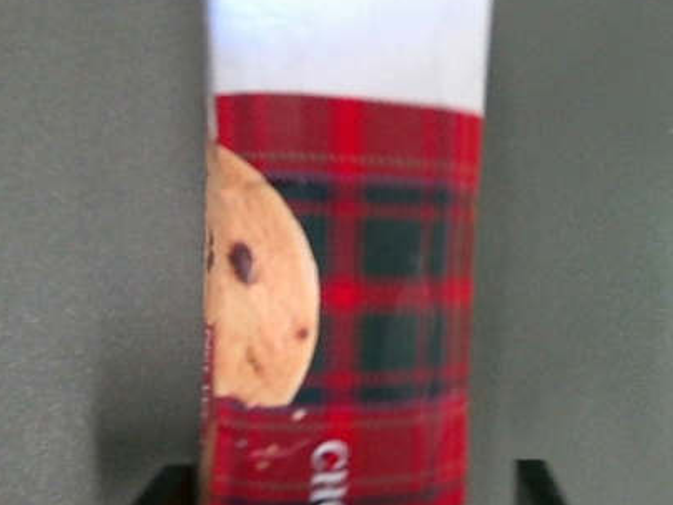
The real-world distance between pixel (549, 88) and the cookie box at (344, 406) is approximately 11.8 cm.
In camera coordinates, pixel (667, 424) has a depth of 19.3 cm.
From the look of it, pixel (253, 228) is 11.0 cm from the camera.
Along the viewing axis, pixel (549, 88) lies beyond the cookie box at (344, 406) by 7.0 cm.
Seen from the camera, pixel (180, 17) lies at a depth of 16.3 cm.
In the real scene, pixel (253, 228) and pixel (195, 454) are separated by 8.5 cm, point to point.
